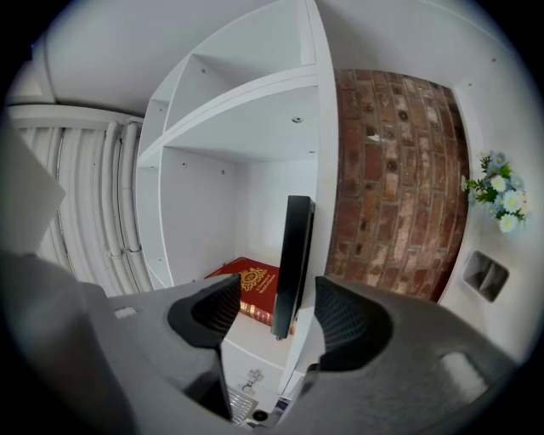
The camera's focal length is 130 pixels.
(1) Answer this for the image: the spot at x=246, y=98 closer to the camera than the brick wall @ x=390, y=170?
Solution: Yes.
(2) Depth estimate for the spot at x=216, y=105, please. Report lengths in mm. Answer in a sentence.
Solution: It's 133mm away.
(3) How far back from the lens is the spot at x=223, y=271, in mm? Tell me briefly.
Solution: Estimated at 367mm.
